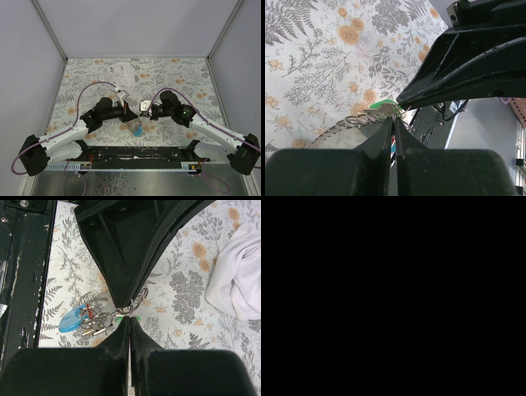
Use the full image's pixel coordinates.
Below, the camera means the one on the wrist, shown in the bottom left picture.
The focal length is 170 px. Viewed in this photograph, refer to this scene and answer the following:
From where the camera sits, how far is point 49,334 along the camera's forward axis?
0.29 meters

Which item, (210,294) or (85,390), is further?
(210,294)

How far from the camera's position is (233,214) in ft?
1.52

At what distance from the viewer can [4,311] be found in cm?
27.6

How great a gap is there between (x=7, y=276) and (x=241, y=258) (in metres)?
0.48

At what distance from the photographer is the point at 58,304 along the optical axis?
0.30 metres

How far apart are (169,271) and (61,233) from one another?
0.24m

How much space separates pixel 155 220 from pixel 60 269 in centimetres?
26.0

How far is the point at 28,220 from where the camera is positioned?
318 mm

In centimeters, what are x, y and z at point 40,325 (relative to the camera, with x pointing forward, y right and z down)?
(28.6, -15.7, 4.8)

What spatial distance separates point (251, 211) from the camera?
485 mm

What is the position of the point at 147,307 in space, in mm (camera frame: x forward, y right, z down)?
(342, 36, 20)

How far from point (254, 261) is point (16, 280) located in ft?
1.63

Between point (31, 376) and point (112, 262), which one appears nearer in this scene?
point (31, 376)

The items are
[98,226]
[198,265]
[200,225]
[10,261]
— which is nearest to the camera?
[98,226]

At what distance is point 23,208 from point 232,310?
48.6cm

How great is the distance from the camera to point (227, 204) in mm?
465

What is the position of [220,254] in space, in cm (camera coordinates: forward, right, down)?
(39.3, 21.7, -10.5)

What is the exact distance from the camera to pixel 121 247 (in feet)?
0.41

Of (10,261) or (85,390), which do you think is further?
(10,261)

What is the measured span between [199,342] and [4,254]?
0.42 m

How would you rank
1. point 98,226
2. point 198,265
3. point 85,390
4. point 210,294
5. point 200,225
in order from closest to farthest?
point 85,390
point 98,226
point 210,294
point 198,265
point 200,225

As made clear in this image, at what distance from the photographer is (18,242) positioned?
30.4 cm
